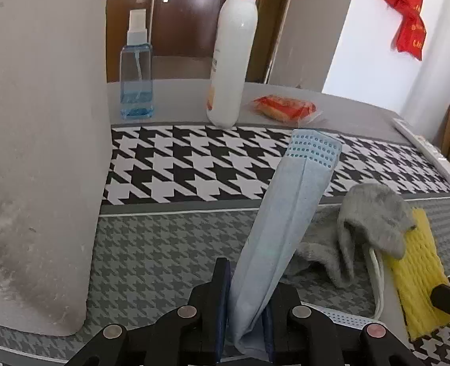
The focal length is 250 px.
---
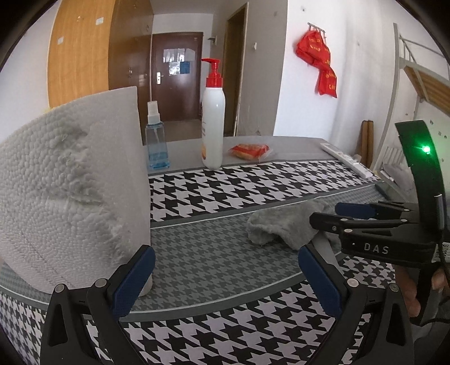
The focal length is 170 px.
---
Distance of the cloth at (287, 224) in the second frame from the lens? 19.3 cm
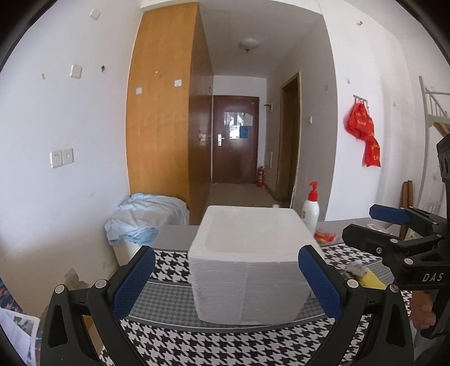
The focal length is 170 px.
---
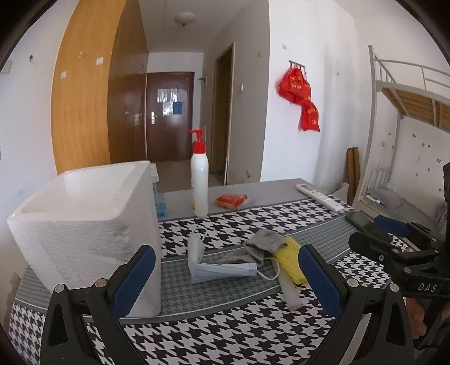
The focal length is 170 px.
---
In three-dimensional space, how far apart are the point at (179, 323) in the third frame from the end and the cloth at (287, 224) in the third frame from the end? 15.7 cm
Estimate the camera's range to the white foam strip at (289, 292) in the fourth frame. 21.3 cm
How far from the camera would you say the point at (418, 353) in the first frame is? 9.8 cm
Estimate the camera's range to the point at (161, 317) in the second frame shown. 11.7 cm
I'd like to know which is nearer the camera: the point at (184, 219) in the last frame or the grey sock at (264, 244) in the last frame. the grey sock at (264, 244) in the last frame
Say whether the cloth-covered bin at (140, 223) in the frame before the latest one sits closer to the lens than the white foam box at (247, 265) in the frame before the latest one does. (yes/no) no
